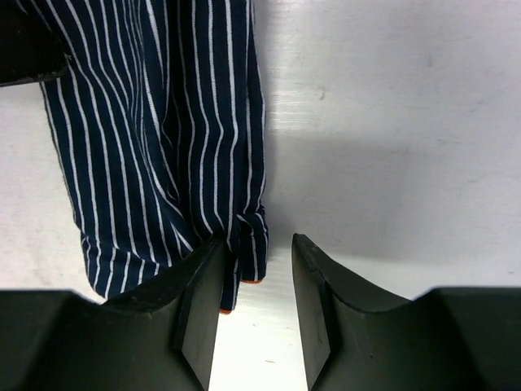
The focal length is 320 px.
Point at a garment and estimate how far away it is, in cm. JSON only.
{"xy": [156, 106], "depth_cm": 11.7}
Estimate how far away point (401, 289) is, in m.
0.161
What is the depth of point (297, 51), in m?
0.119
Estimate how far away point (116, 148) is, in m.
0.141
